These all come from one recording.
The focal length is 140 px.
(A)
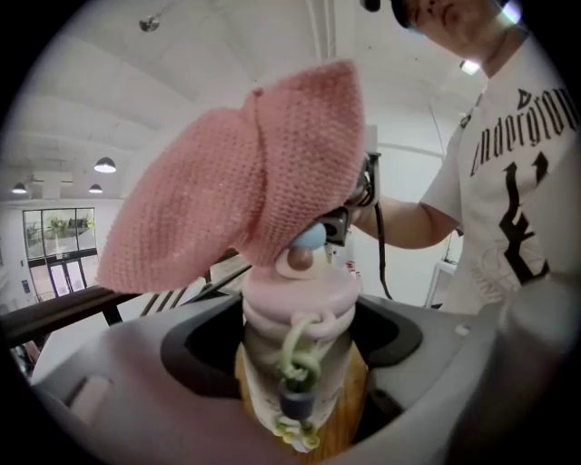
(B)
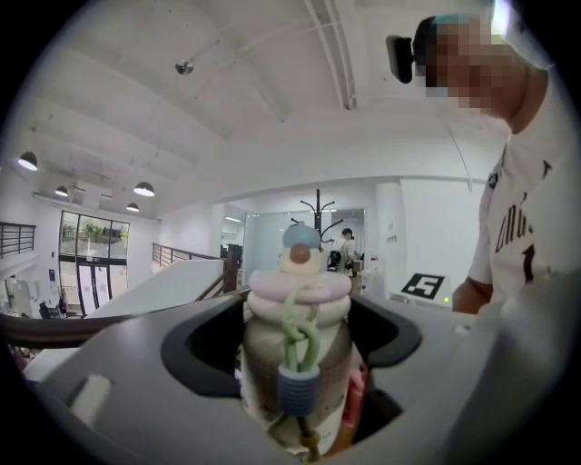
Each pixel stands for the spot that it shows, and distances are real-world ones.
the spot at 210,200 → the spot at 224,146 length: 1.4 m
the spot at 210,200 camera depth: 2.7 m
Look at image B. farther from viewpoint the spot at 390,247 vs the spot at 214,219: the spot at 214,219
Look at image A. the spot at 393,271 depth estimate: 1.6 m
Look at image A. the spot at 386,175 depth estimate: 1.4 m
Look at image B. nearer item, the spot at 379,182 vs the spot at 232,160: the spot at 379,182
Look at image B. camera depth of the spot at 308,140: 1.9 m
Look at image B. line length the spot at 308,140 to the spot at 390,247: 2.1 m
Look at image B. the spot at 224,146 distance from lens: 2.8 m
